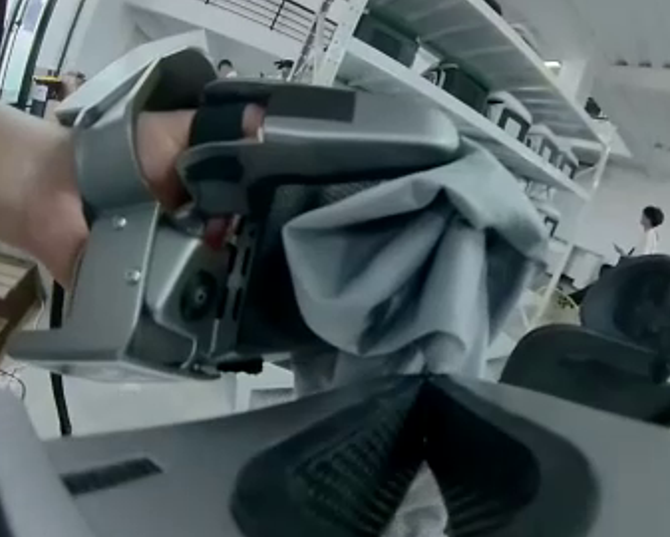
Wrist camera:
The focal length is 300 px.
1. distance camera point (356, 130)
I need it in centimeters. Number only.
11.6
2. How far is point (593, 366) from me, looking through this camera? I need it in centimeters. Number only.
31.1
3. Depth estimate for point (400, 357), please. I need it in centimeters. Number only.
12.3
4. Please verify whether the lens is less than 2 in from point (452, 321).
nope
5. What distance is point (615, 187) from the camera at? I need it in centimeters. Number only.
371.5
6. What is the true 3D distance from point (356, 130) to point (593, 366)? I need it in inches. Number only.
17.3
